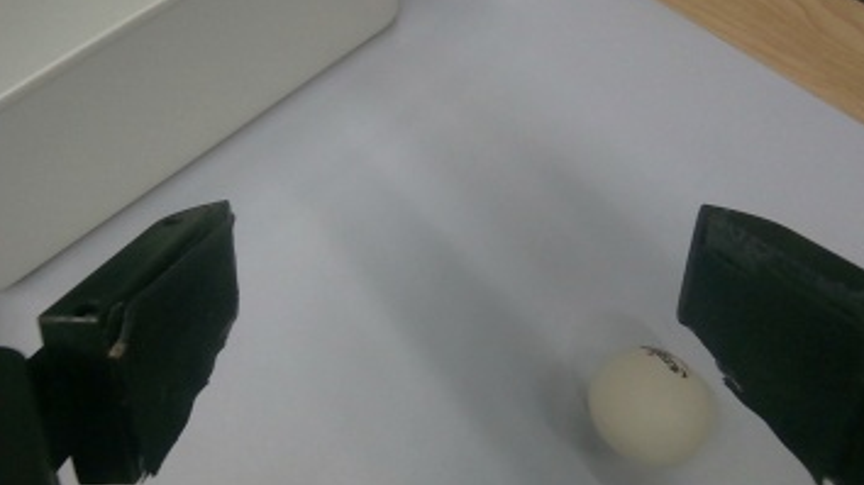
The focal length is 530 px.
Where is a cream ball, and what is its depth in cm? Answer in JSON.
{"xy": [650, 405], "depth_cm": 17.5}
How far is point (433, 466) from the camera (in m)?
0.21
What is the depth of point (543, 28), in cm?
30.1
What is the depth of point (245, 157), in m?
0.28
